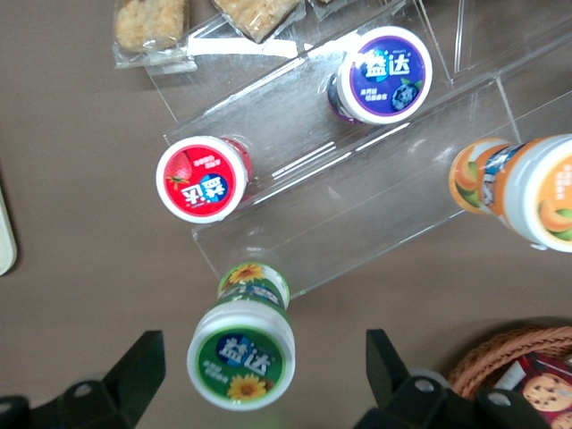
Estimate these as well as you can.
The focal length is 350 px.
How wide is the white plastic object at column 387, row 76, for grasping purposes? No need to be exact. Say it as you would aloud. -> five centimetres
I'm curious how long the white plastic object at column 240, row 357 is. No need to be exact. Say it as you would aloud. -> nine centimetres
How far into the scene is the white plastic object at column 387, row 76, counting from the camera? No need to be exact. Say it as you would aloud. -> twenty centimetres
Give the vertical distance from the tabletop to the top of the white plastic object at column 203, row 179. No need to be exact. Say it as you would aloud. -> seventeen centimetres
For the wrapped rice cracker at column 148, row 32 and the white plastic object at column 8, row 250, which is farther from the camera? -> the white plastic object
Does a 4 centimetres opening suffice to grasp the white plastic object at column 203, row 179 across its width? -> no
